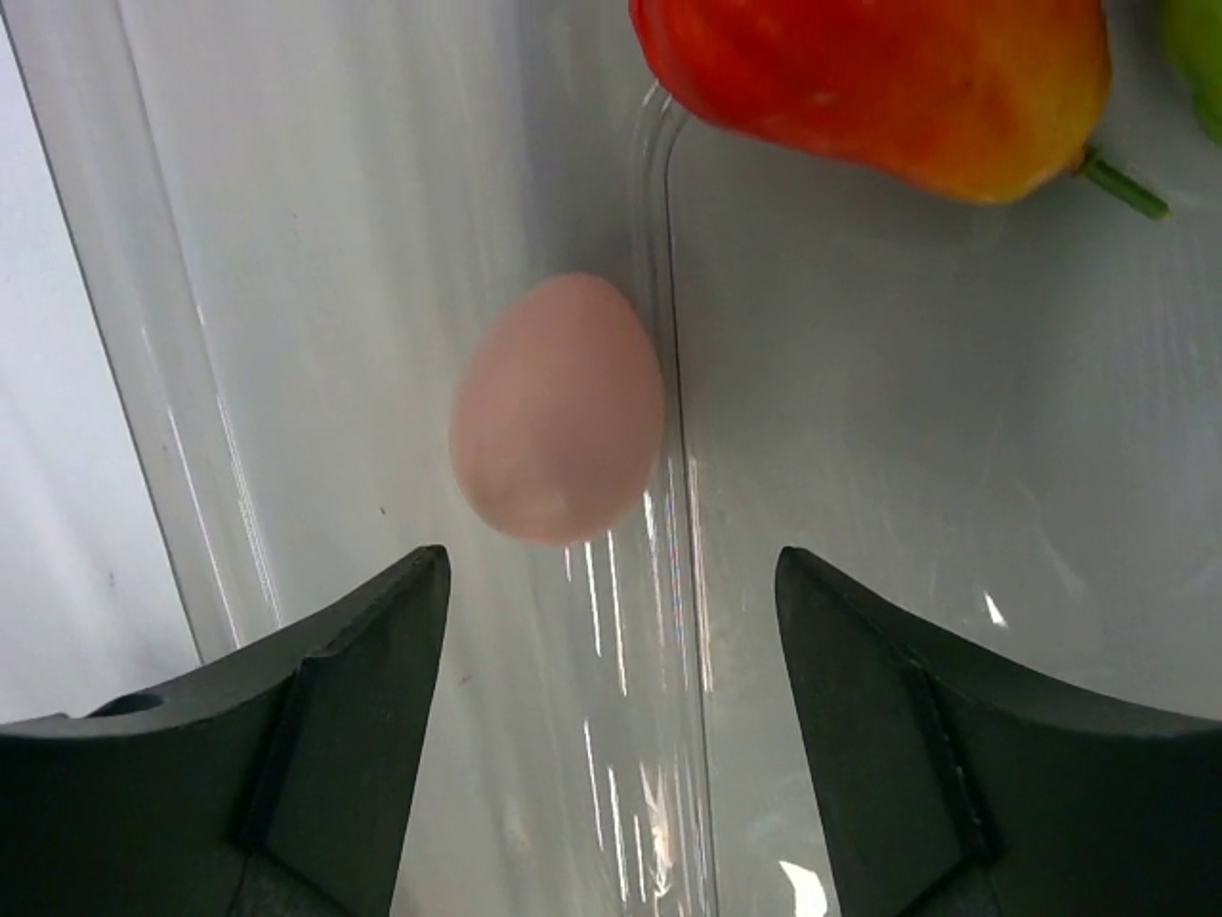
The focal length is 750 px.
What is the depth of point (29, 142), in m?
0.223
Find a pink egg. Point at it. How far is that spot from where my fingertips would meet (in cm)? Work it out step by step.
Where the fingertips would meet: at (609, 564), depth ≈ 14.9 cm
Pink egg: at (558, 405), depth ≈ 14.5 cm
Ahead = object depth - fingertip depth = 14.5 - 14.9 = -0.4 cm
Right of the fingertips ≈ -1.0 cm
Down from the fingertips ≈ -3.1 cm
Straight-line distance = sqrt(ahead^2 + right^2 + down^2) = sqrt((-0.4)^2 + (-1.0)^2 + (-3.1)^2) = 3.3 cm
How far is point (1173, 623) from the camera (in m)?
0.160
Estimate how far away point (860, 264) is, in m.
0.157
